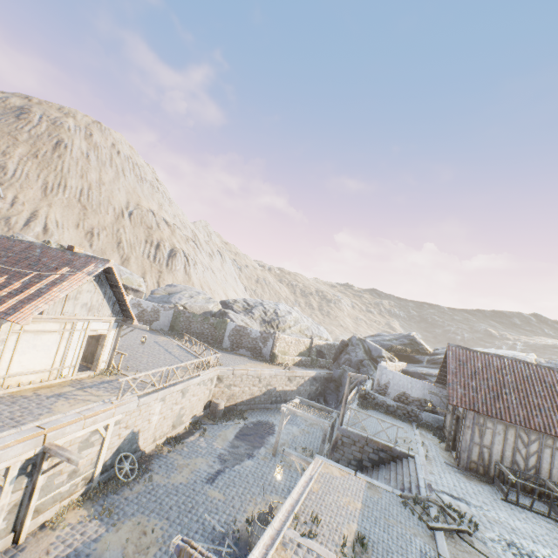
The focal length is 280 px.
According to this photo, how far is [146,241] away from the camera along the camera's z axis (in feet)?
206

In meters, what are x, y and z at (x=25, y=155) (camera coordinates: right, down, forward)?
(-51.83, -25.25, 57.09)

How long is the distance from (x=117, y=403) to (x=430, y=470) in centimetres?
1452

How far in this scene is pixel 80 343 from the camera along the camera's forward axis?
45.1 ft

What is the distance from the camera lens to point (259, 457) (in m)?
16.9

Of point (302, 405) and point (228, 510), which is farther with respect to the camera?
point (302, 405)

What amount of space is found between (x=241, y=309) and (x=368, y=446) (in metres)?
27.3

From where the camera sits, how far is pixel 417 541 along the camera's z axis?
821cm

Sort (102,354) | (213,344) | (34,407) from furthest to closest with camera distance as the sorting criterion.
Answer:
(213,344)
(102,354)
(34,407)

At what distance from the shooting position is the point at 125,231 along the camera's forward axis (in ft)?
200

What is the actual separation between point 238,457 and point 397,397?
12562 mm

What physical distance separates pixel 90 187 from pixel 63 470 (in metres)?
68.9

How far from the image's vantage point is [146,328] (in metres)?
16.2

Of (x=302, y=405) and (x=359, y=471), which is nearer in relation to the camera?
(x=359, y=471)

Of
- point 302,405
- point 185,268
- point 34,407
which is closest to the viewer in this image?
point 34,407

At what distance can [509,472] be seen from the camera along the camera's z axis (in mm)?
12102

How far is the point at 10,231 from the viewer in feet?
141

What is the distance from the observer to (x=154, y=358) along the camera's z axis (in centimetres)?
2058

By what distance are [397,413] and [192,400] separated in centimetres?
1482

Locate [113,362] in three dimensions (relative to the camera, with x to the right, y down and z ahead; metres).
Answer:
(-9.56, 4.82, 16.14)

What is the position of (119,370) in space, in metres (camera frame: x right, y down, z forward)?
(-9.04, 5.18, 15.85)

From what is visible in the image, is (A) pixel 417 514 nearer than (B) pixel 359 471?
Yes

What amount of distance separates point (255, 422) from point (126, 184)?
76688 millimetres
